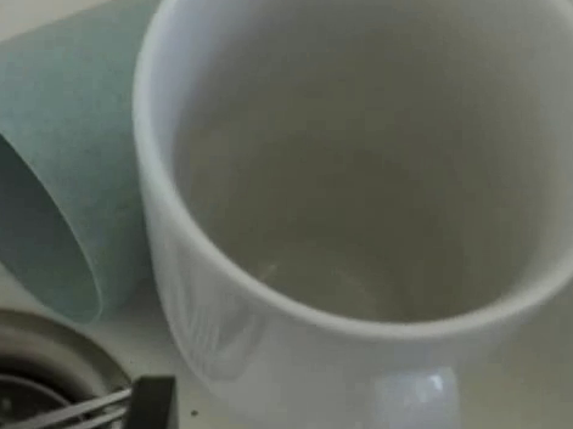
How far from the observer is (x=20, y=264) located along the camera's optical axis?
0.921 ft

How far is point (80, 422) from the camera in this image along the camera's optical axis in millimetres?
280

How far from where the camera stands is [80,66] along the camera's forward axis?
23.3 centimetres

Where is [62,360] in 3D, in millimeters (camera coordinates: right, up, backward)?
(-74, -48, -288)

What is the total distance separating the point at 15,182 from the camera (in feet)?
0.875

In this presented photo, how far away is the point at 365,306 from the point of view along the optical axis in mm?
305

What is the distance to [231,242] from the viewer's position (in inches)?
11.33

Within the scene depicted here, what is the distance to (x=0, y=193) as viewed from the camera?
268 mm

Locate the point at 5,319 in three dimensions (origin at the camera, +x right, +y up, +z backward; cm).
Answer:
(-9.3, -3.5, -29.0)

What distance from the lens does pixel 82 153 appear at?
0.708ft

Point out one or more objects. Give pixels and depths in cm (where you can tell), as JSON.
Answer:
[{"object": "mug", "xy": [260, 376]}, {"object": "pale green tumbler", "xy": [67, 100], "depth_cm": 22.3}]

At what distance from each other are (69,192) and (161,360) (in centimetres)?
9.8

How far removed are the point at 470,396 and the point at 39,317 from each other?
0.147 m
